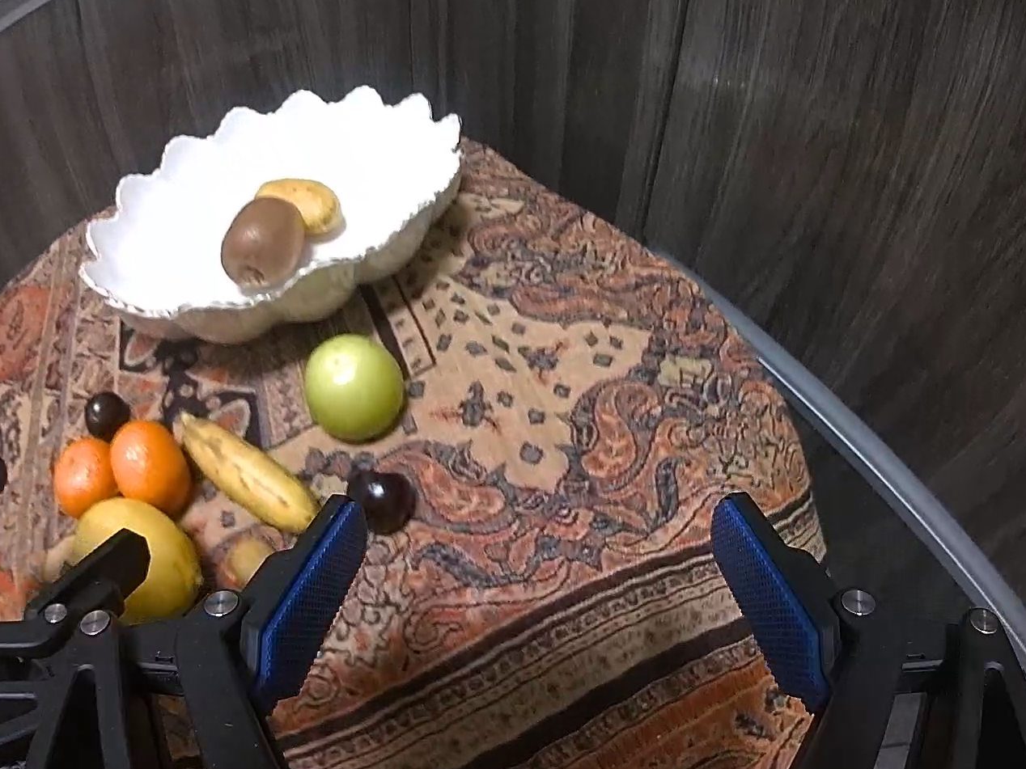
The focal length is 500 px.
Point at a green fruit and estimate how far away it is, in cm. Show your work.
Pixel: (353, 375)
Opposite edges: (338, 335), (370, 439)
Apparent span = √((370 - 338)² + (439 - 335)²) = 109 px
Physical span ≈ 4.9 cm
Depth = focal length × physical span / apparent span = 500 × 4.9 / 109 = 22.5 cm
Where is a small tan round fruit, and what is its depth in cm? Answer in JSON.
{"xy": [263, 243], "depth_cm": 25.7}
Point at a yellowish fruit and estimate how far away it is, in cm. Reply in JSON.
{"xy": [173, 580], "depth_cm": 14.0}
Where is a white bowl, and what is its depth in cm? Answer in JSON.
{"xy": [389, 163], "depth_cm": 36.1}
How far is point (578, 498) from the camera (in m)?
0.210
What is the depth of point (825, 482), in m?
0.341
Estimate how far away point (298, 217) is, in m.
0.277
